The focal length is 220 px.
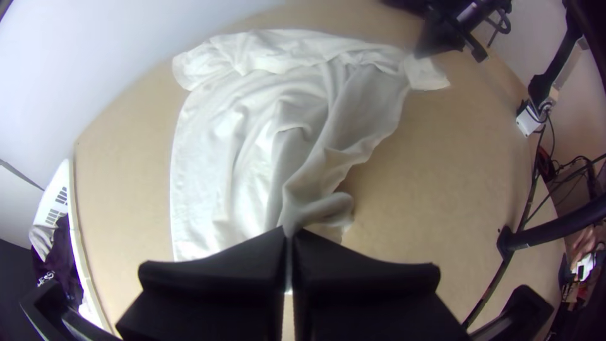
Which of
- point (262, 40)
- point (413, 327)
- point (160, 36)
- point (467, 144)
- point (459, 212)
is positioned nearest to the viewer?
point (413, 327)

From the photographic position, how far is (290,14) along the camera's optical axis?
453 mm

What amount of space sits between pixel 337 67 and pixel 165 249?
383 millimetres

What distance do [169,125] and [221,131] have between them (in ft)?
0.358

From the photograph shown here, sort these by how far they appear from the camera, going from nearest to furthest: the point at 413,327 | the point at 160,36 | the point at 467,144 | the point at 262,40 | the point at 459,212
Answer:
the point at 413,327 < the point at 459,212 < the point at 467,144 < the point at 262,40 < the point at 160,36

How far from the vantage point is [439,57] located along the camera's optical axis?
1.190 feet

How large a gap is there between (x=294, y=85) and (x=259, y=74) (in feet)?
0.234

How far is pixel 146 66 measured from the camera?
478 mm

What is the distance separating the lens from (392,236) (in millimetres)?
236

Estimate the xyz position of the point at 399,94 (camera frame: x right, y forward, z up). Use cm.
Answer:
(18.3, 30.5, 13.1)

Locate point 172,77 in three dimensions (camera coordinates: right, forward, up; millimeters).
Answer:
(-247, 388, 208)

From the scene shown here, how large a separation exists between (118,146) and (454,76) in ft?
2.361

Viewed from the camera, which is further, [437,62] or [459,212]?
[437,62]

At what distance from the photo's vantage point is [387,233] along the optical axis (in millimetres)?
237

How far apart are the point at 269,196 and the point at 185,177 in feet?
0.430

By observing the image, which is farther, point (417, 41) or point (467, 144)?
point (417, 41)

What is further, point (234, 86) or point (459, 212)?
point (234, 86)

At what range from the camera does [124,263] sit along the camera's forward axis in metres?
0.245

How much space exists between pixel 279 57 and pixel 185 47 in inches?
14.90

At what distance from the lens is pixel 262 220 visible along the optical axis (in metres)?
0.254

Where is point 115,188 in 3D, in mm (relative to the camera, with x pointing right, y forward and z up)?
(-303, 296, -24)

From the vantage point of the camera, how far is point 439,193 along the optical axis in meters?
0.249

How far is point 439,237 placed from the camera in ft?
0.743
